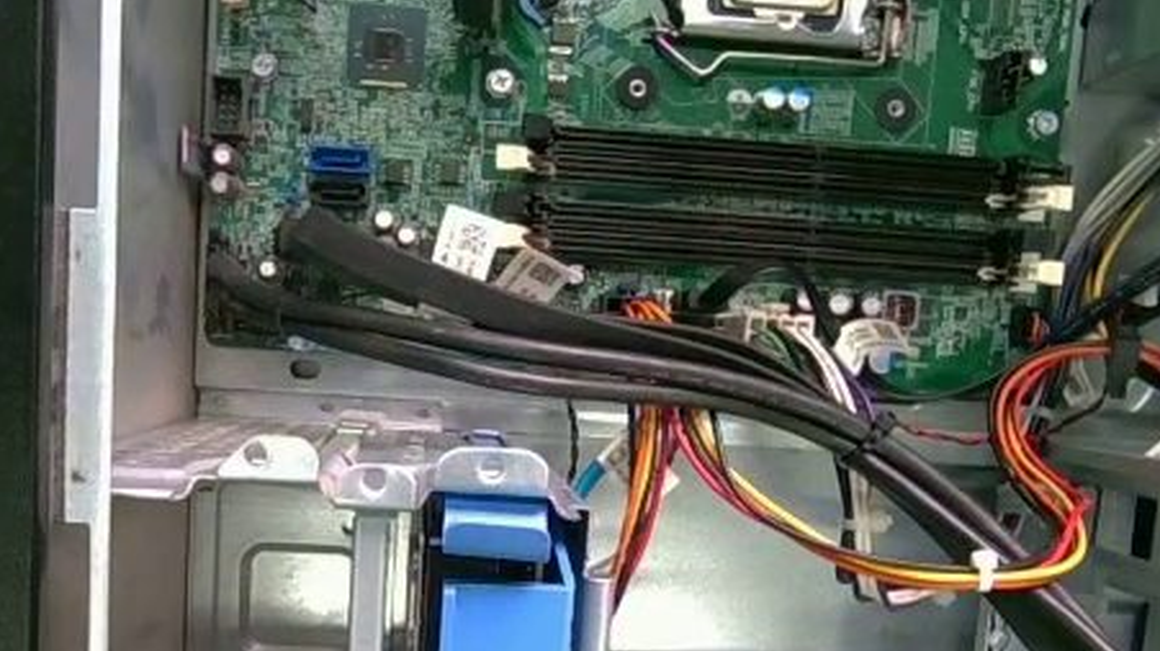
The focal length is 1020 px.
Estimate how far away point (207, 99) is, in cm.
27.9
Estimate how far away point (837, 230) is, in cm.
29.0
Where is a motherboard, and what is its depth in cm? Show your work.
Position in the image: (690, 70)
Endpoints: (214, 68), (1064, 115)
Span in the image = sqrt((1064 - 214)^2 + (115 - 68)^2) = 851 px
Physical span: about 24.5 cm
Depth = focal length * physical span / span in the image = 1020 * 24.5 / 851 = 29.4 cm
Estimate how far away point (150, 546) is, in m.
0.269
